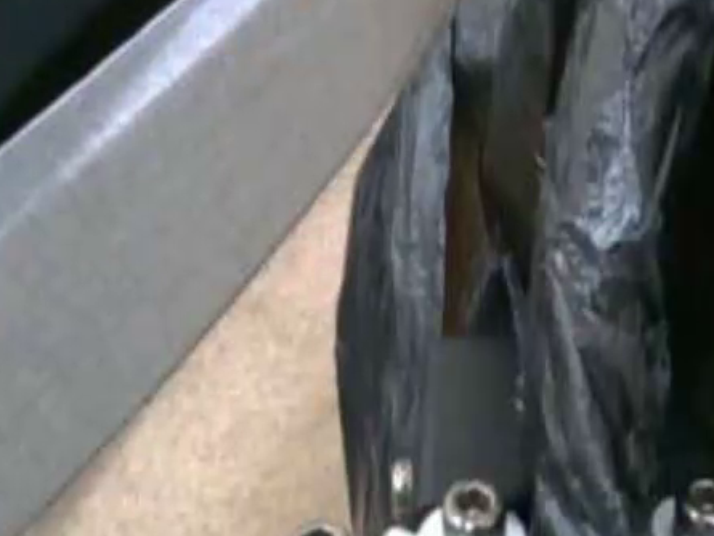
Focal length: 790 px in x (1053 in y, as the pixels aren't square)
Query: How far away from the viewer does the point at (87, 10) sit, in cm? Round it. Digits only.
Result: 53
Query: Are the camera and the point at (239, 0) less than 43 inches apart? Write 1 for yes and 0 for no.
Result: 1
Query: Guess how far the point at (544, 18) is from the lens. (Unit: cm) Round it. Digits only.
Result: 12
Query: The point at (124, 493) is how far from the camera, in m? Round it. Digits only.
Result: 0.59
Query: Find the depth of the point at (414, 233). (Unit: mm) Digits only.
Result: 138
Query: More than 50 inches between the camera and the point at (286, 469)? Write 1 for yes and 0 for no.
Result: 0
